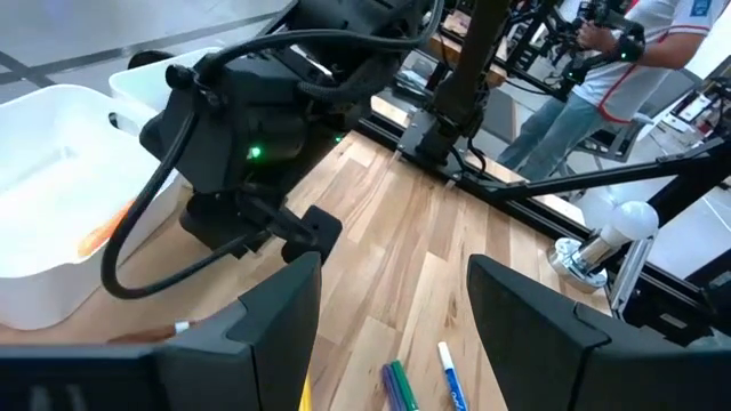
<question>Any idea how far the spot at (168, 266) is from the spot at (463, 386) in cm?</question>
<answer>31.6 cm.</answer>
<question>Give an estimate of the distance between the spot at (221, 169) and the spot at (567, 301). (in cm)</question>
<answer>18.1 cm.</answer>
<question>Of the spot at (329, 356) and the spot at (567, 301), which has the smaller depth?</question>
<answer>The spot at (567, 301).</answer>
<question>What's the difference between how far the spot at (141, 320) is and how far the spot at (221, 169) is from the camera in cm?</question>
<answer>10.1 cm.</answer>
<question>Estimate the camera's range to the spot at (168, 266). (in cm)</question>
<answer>34.7 cm.</answer>
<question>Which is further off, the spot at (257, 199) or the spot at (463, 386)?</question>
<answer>The spot at (463, 386).</answer>
